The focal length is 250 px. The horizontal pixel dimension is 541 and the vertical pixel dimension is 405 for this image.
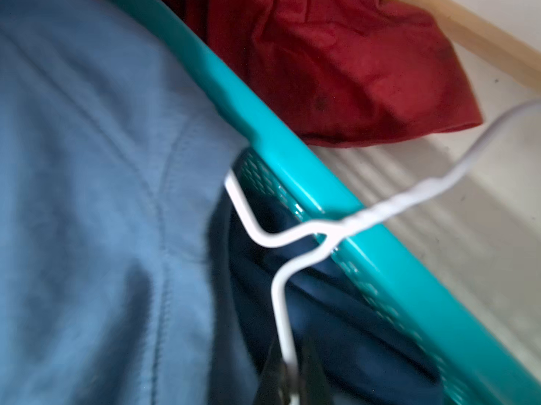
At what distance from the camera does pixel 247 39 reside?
0.189 m

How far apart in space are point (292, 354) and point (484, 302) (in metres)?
0.153

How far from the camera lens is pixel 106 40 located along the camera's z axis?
0.275 ft

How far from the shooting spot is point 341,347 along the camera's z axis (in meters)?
0.095

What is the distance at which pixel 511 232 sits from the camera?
15.2 cm

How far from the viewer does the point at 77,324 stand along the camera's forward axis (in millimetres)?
76

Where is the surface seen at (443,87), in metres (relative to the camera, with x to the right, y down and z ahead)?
(0.118, -0.073, 0.161)

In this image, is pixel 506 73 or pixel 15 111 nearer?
pixel 15 111

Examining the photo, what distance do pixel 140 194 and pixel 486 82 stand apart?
225 mm

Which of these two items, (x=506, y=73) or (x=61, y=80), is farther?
(x=506, y=73)

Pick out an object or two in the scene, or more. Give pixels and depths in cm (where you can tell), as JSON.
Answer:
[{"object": "thin white wire hanger", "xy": [316, 228]}, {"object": "dark navy t-shirt", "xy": [337, 322], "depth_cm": 9.9}, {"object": "teal plastic basket", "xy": [280, 140], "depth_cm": 8.7}]

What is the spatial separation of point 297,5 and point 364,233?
18.5cm

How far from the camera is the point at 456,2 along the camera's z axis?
176 mm

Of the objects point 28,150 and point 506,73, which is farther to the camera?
point 506,73

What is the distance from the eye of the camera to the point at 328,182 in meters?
0.082

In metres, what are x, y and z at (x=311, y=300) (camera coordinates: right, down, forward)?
(0.018, 0.039, 0.105)

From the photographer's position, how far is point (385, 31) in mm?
172

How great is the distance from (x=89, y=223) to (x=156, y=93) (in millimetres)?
42
